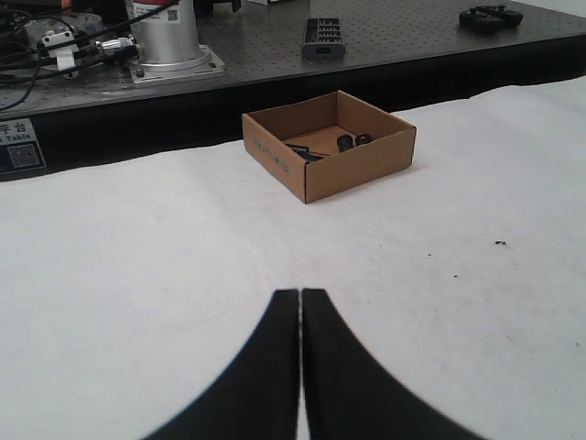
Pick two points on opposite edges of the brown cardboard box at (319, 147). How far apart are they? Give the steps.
Real size: about 17.9 cm
Opposite edges: (260, 162), (411, 125)
Apparent size = sqrt((411 - 260)^2 + (162 - 125)^2) = 155 px
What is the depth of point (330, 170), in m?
0.470
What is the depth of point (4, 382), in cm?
30.7
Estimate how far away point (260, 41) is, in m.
0.810
